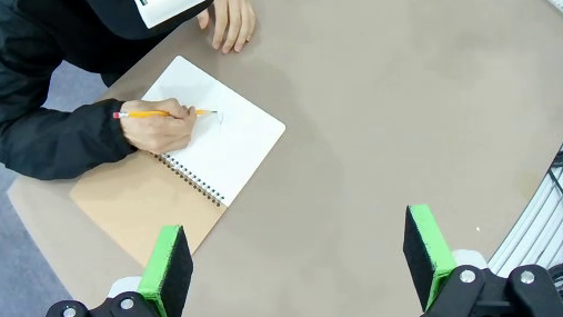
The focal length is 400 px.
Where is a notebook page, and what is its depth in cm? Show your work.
Pixel: (231, 142)
Edge pixels: (178, 163), (231, 90)
Span in pixels = sqrt((231 - 178)^2 + (163 - 90)^2) = 90 px
True span ≈ 13.2 cm
Depth = focal length * true span / span in pixels = 400 * 13.2 / 90 = 58.7 cm
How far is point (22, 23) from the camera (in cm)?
52.1
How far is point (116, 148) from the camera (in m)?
0.53
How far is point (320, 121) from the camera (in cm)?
56.9
